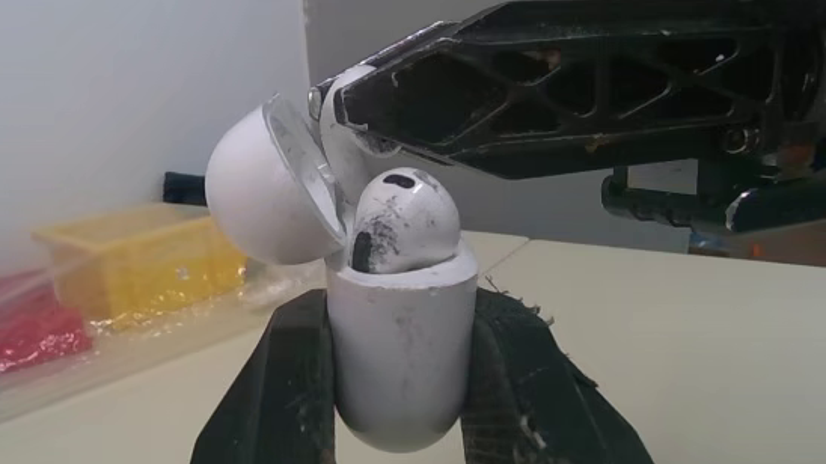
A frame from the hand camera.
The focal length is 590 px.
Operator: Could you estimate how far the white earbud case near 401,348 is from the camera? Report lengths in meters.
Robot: Estimated at 0.07 meters.
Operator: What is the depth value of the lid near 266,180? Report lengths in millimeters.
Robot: The camera is 73 millimeters from the lid near 266,180.
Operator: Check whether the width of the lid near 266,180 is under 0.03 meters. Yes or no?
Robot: Yes.
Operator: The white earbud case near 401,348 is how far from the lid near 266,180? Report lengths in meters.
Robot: roughly 0.03 meters
